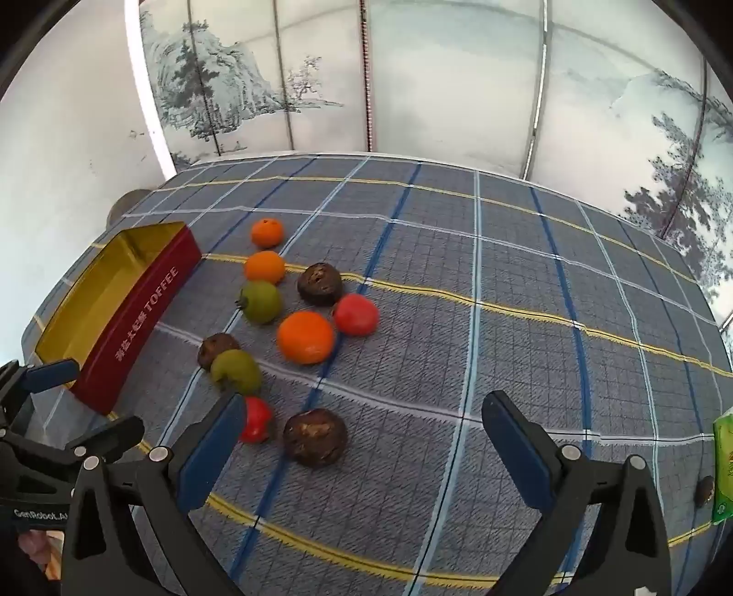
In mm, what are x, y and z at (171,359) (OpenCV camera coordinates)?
(-175, 44, 211)

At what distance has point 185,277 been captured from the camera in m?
0.28

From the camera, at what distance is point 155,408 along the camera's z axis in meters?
0.18

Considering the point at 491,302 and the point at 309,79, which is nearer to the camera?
the point at 491,302

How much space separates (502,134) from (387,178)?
49.4 cm

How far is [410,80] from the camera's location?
0.59 m

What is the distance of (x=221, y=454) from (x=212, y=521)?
116 mm

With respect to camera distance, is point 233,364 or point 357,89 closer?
point 233,364

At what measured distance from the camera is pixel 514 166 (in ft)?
2.18

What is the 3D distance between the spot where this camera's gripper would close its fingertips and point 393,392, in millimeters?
66

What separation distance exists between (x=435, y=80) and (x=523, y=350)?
2.489 ft

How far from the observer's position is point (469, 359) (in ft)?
0.66

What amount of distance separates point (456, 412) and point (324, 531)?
11.6cm

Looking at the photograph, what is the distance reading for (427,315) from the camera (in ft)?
0.75

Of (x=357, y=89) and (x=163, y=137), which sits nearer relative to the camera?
(x=357, y=89)

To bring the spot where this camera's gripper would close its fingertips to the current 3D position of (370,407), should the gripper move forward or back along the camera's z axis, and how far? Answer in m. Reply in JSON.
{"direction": "forward", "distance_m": 0.053}

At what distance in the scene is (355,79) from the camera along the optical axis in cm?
65.1

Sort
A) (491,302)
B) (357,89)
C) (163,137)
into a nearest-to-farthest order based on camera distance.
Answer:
(491,302) → (357,89) → (163,137)

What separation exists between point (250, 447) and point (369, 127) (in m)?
0.89

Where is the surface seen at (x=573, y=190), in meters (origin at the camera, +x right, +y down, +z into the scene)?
(0.613, -0.351, 0.592)

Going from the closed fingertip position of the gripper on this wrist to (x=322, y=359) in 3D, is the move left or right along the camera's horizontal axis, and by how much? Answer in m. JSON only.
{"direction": "left", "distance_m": 0.030}

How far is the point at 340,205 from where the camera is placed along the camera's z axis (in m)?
0.36

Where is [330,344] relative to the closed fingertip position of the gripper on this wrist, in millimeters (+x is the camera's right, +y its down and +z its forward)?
(-24, -13, 68)

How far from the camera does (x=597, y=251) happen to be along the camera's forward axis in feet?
0.94

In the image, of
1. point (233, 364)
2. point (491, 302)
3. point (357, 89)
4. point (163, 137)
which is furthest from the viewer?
point (163, 137)

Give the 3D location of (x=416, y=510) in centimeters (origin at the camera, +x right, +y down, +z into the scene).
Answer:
(3.2, 11.8, 13.5)

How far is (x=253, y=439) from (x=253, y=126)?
1.37 meters
